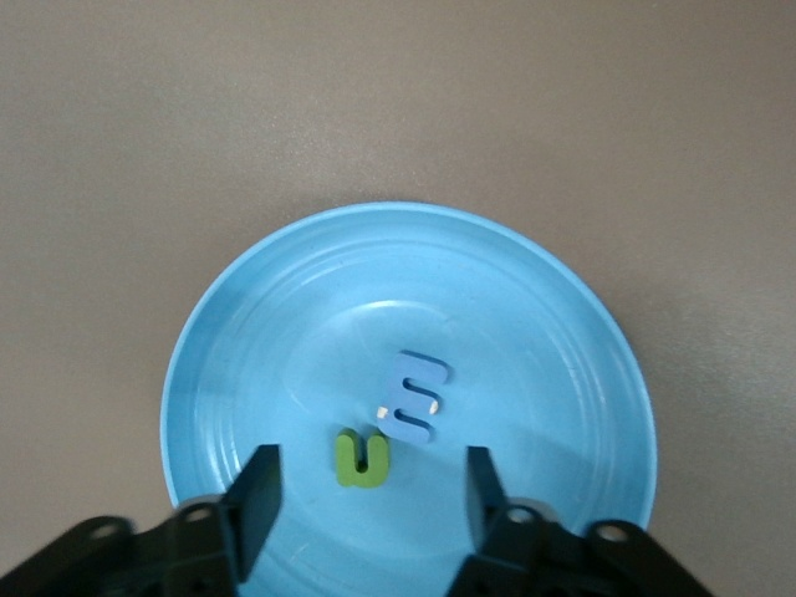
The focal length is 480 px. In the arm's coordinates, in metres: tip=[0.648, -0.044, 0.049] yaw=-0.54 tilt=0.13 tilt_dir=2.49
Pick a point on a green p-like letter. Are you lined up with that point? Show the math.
Green p-like letter: pixel (366, 473)
Going straight down, the gripper lands at: (390, 441)
Gap right in the image ~ -0.011 m
Gap up in the image ~ -0.015 m
Image right, in the arm's axes = (cos(yaw), sin(yaw)) = (cos(-0.54), sin(-0.54)) = (0.858, -0.514)
Image up, in the arm's axes = (-sin(yaw), cos(yaw)) = (0.514, 0.858)
Move = gap right * image right + gap up * image up = -0.011 * (0.858, -0.514) + (-0.015) * (0.514, 0.858) = (-0.017, -0.007) m
Target = tip + move = (0.648, -0.044) + (-0.017, -0.007) = (0.631, -0.051) m
Distance to move = sqrt((-0.017)**2 + (-0.007)**2) = 0.018 m
Lined up (within 0.02 m)? 0.018 < 0.02, so yes
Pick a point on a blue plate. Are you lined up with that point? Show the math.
Blue plate: pixel (286, 351)
Going straight down, the gripper lands at: (390, 441)
Gap right in the image ~ -0.046 m
Gap up in the image ~ 0.039 m
Image right, in the arm's axes = (cos(yaw), sin(yaw)) = (cos(-0.54), sin(-0.54)) = (0.858, -0.514)
Image up, in the arm's axes = (-sin(yaw), cos(yaw)) = (0.514, 0.858)
Move = gap right * image right + gap up * image up = -0.046 * (0.858, -0.514) + 0.039 * (0.514, 0.858) = (-0.019, 0.057) m
Target = tip + move = (0.648, -0.044) + (-0.019, 0.057) = (0.629, 0.013) m
Distance to move = sqrt((-0.019)**2 + 0.057**2) = 0.060 m
Lined up (within 0.02 m)? 0.060 >= 0.02, so no
